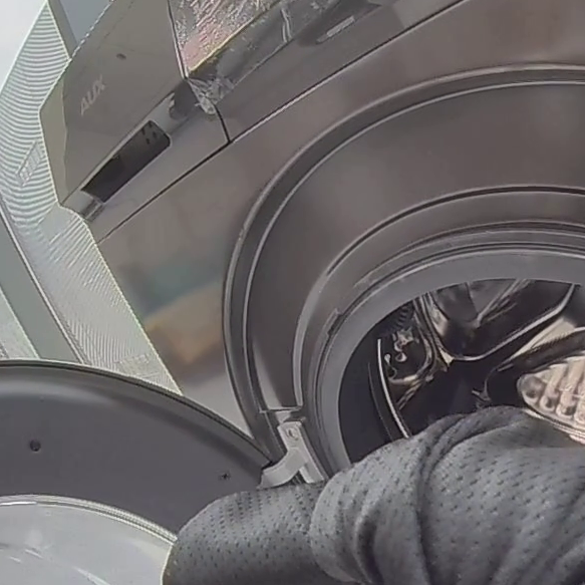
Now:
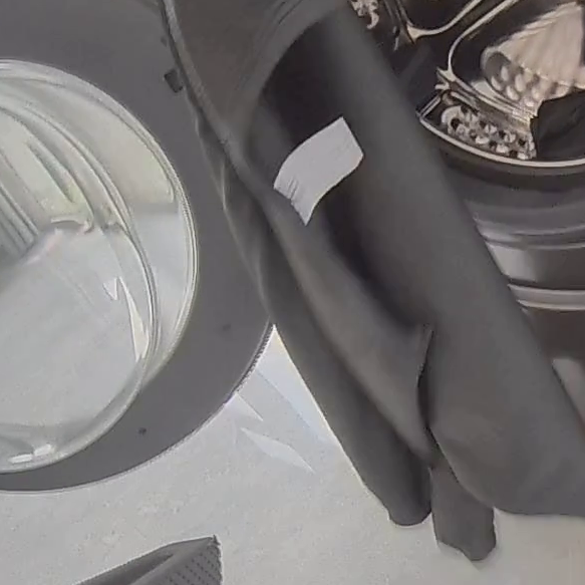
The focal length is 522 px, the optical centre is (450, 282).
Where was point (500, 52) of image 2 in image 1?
[536, 379]
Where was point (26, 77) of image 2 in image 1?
[76, 517]
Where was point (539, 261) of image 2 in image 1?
out of view
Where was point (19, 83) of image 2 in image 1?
[69, 523]
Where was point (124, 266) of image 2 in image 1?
out of view
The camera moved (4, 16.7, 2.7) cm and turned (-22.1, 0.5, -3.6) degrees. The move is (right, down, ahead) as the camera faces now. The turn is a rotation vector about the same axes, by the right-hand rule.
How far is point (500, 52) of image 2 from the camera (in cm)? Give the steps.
Same point in image 1: (536, 379)
Lens distortion: too large to triangulate
Estimated depth ≈ 61.3 cm
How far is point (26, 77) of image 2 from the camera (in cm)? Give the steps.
Same point in image 1: (76, 517)
Lens distortion: too large to triangulate
Estimated depth ≈ 28.8 cm
